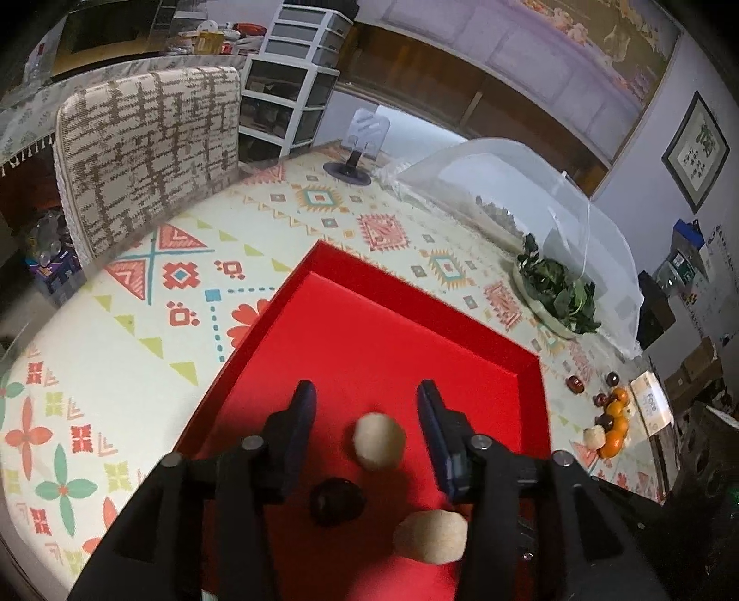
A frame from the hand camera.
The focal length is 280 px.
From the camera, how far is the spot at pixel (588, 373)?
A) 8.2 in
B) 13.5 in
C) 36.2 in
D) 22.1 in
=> B)
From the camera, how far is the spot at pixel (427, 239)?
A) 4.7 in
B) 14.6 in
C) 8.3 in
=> B)
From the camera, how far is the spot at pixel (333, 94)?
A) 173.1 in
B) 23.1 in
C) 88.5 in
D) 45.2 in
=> D)
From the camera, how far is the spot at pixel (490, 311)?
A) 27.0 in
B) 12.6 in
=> B)
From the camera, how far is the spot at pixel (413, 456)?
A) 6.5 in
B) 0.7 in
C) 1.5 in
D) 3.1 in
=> A)
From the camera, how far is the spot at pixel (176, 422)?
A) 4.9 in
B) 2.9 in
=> A)
